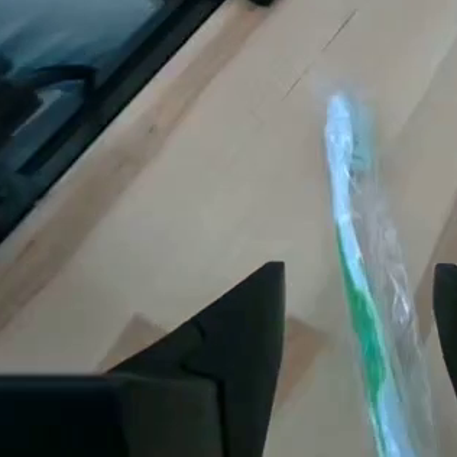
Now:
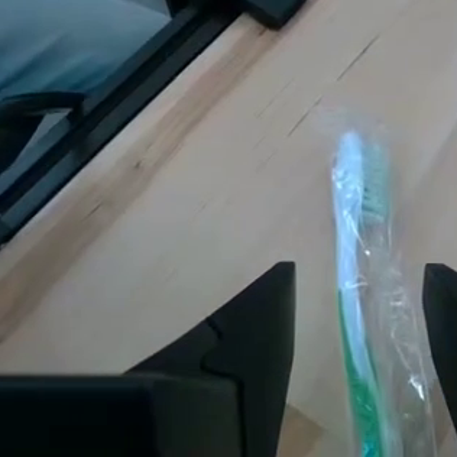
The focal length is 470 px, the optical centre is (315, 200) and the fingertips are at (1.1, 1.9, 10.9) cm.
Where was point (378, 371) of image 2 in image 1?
[372, 287]
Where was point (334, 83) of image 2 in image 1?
[320, 53]
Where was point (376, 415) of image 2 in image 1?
[372, 323]
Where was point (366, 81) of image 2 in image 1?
[348, 50]
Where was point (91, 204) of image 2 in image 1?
[113, 164]
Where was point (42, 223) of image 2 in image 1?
[71, 181]
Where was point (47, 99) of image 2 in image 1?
[63, 72]
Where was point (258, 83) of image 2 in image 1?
[252, 54]
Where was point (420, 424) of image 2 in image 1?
[406, 327]
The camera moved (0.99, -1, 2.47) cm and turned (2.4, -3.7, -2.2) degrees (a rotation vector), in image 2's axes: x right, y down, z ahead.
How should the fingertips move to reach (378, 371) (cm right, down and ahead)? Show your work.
In image 1: (372, 287)
Lens distortion: small
Corrected for the turn = (372, 287) rotated by (-2.4, 3.7, 2.2) degrees = (400, 311)
Disparity in y = 311 − 371 = -60 px
Pixels from centre = 311 − 200 = 111 px
Depth = (focal length × move down − pixels from centre × move ahead) ÷ disparity = (470 × (-1) − 111 × 2.47) ÷ (-60) = (-470 − 274.17) ÷ (-60) = -744.17 ÷ (-60) = 12.4 cm
Right of the camera = (x − centre x) × depth ÷ focal length = (378 − 315) × 12.4 ÷ 470 = 1.7 cm
Down from the camera = (y − centre y) × depth ÷ focal length = (371 − 200) × 12.4 ÷ 470 = 4.5 cm
From the fingertips = (right, down, depth) − fingertips = (1.7, 4.5, 12.4) − (1.1, 1.9, 10.9) = (0.6, 2.6, 1.5) cm
Between the fingers? no
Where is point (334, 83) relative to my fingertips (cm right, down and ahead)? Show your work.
In image 1: (320, 53)
Lens distortion: small
Corrected for the turn = (320, 53) rotated by (-2.4, 3.7, 2.2) degrees = (355, 75)
Disparity in x = 355 − 334 = 21 px
Pixels from centre = 355 − 315 = 40 px
Depth = (focal length × move right − pixels from centre × move ahead) ÷ disparity = (470 × 0.99 − 40 × 2.47) ÷ 21 = (465.3 − 98.8) ÷ 21 = 366.5 ÷ 21 = 17.5 cm
Right of the camera = (x − centre x) × depth ÷ focal length = (334 − 315) × 17.5 ÷ 470 = 0.7 cm
Down from the camera = (y − centre y) × depth ÷ focal length = (83 − 200) × 17.5 ÷ 470 = -4.4 cm
From the fingertips = (right, down, depth) − fingertips = (0.7, -4.4, 17.5) − (1.1, 1.9, 10.9) = (-0.4, -6.3, 6.6) cm
Between the fingers? no
